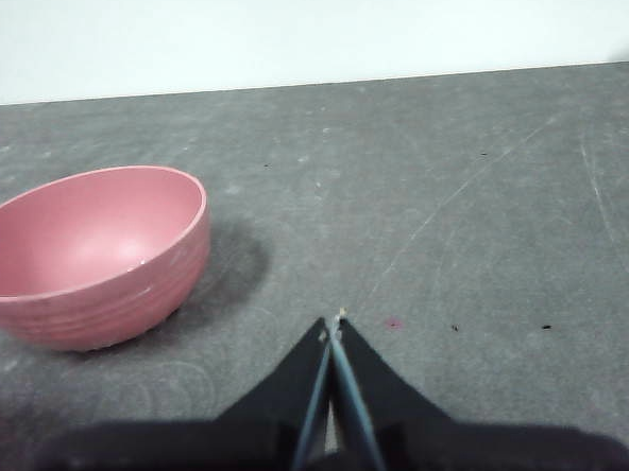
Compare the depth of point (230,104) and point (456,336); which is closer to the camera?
Point (456,336).
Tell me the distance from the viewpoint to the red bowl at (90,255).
14.2in.
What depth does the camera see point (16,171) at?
22.3in.
